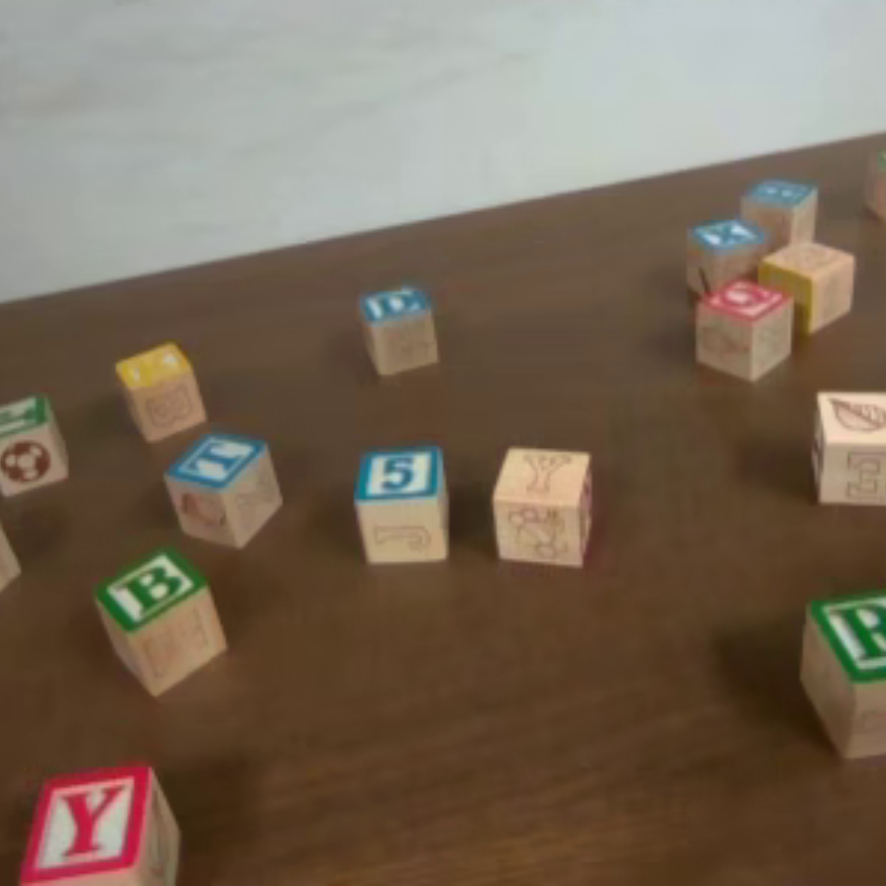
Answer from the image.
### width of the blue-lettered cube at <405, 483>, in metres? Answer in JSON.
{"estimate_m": 0.032}

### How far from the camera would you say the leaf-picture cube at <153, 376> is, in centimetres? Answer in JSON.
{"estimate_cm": 44.4}

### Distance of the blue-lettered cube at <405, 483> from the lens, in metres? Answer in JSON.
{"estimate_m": 0.349}

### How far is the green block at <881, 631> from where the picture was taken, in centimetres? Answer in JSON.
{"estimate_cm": 26.3}

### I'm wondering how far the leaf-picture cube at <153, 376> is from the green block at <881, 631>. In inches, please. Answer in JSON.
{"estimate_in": 12.3}

